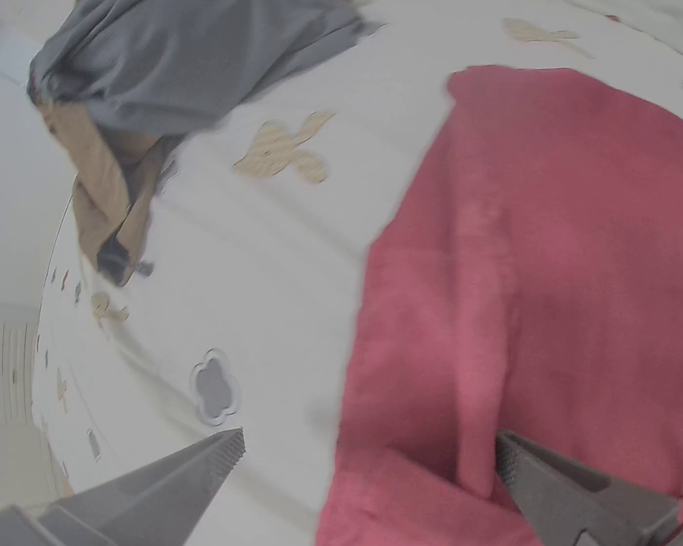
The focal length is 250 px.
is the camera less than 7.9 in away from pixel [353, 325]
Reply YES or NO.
YES
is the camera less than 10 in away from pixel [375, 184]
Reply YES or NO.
YES
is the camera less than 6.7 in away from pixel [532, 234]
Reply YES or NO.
YES
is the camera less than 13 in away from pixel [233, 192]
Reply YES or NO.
YES
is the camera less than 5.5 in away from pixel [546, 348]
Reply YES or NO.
YES
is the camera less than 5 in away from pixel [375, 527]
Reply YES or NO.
YES
